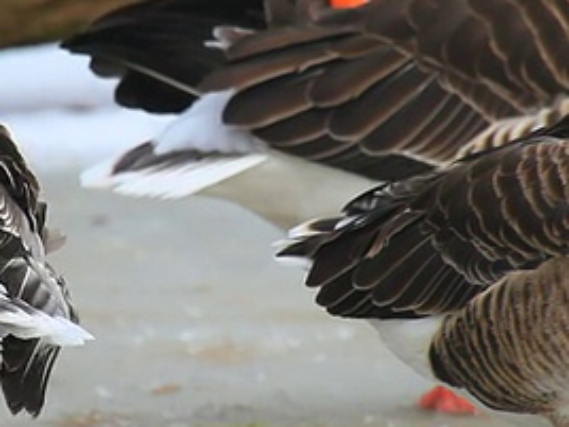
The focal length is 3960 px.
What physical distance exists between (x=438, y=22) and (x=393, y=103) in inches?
12.7

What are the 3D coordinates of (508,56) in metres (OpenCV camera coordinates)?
(0.63, -0.44, 11.08)

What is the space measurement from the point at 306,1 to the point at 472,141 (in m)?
1.30

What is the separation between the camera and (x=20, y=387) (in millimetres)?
7296

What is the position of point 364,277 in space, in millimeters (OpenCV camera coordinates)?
(176, 141, 8780)

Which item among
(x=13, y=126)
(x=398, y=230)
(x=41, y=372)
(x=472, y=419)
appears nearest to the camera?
(x=41, y=372)

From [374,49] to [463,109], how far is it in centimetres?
32

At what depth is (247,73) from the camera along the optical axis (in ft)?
36.2

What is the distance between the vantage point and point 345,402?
35.1 feet

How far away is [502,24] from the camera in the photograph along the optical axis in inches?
440

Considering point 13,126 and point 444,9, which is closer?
point 444,9

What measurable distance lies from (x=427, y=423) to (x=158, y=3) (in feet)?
7.70

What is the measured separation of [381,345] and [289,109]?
1.26 m

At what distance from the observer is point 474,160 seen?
861 cm

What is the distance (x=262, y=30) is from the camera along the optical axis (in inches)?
457

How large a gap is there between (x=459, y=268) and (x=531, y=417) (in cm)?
37

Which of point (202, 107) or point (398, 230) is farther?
point (202, 107)

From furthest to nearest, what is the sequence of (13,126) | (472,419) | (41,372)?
(13,126), (472,419), (41,372)

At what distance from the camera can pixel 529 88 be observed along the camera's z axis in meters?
11.0

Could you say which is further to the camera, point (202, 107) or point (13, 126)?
point (13, 126)

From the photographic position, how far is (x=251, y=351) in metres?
11.7

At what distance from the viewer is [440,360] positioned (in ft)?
28.0

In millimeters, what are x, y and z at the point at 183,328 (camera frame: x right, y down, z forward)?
(-309, 351, 12122)
